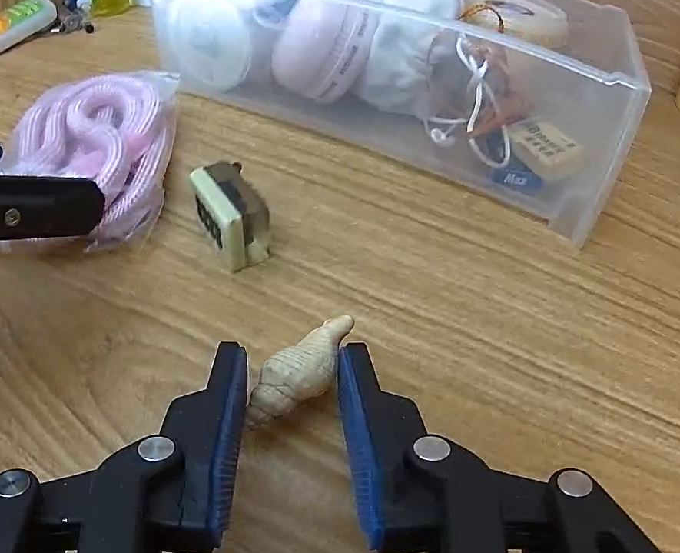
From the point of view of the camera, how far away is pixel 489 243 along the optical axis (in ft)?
0.62

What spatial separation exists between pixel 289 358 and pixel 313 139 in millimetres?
145

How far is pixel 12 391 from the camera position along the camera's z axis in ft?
0.41

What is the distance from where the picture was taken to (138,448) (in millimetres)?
72

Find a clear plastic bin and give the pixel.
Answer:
[602,161]

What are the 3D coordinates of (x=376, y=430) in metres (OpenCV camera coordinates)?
(0.007, 0.028, 0.085)

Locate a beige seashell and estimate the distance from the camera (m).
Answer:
(299, 377), 0.117 m

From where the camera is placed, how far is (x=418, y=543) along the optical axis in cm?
6.7

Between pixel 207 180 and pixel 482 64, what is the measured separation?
0.11 meters

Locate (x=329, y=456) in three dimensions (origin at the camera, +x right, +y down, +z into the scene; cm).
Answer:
(-0.2, 5.0, 12.6)

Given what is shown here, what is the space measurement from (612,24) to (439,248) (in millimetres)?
211

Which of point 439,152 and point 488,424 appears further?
point 439,152

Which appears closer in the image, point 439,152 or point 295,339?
point 295,339

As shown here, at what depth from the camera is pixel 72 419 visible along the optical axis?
12.2cm

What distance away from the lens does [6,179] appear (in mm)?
108

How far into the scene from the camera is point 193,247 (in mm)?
176

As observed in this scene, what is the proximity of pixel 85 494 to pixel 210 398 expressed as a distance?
32mm

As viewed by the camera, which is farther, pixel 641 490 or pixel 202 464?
pixel 641 490

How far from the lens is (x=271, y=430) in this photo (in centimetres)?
13.0
